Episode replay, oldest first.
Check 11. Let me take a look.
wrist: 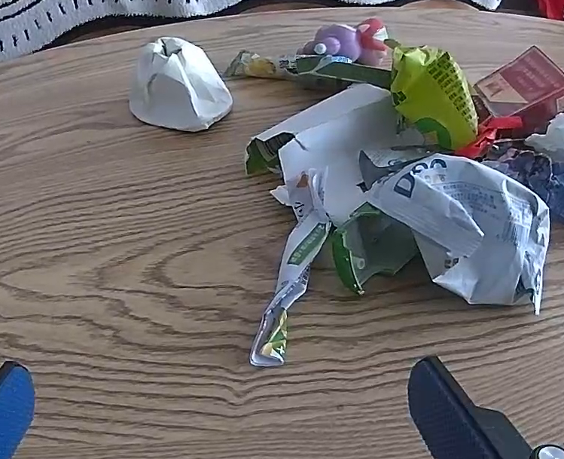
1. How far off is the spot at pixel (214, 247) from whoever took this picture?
around 0.249 m
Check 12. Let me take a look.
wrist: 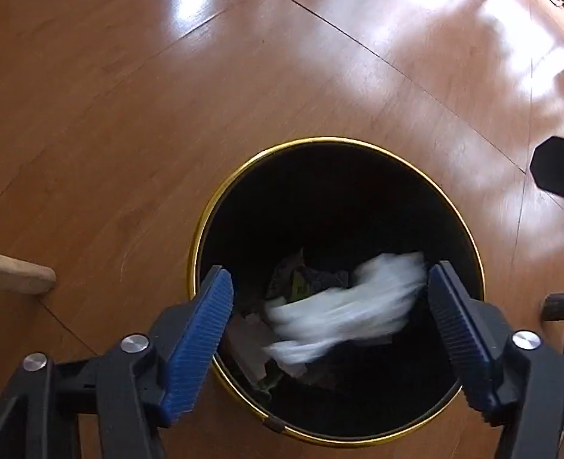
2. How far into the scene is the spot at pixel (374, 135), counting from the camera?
around 0.670 m
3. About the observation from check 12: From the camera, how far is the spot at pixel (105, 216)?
around 0.480 m
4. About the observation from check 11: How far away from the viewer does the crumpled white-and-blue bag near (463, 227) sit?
around 0.187 m
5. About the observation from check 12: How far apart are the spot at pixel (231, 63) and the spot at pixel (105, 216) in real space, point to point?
around 0.367 m
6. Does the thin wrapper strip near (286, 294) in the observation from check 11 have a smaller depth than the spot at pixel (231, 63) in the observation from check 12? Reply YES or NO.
YES
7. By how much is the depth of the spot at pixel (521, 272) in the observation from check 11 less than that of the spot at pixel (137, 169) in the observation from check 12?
0.310 m
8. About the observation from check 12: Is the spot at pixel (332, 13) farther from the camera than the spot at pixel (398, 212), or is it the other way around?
the spot at pixel (332, 13)
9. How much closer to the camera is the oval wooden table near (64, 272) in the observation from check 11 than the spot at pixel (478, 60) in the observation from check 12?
0.681 m
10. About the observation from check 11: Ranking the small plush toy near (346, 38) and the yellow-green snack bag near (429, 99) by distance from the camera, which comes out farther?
the small plush toy
